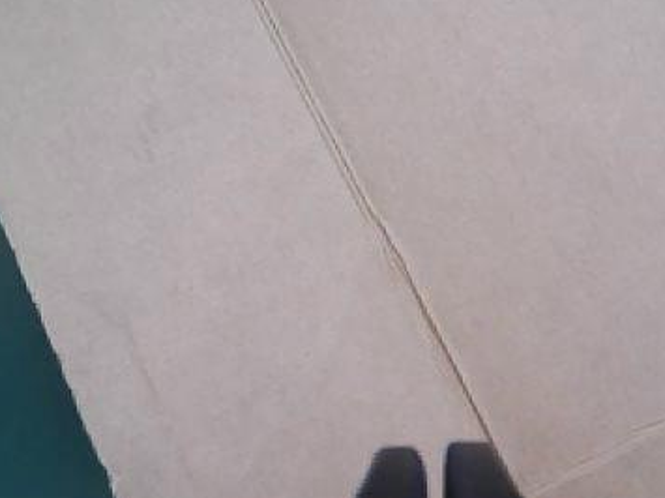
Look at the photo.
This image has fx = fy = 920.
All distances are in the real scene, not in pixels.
Input: How much distance lies between the point at (538,10) and the point at (55,145), point to point?
Output: 16.2 centimeters
Input: How far from the camera would you say the point at (538,10) is?
Output: 29.6 centimeters
Input: is the camera less than 22 centimeters away from the point at (55,145)
Write 1 for yes and 0 for no.
Output: 0
Input: What is the distance between the camera and the point at (368,79)?
Output: 30.3 centimeters
Input: what's the real distance the point at (55,158) to the point at (229,287)
Output: 7.3 centimeters
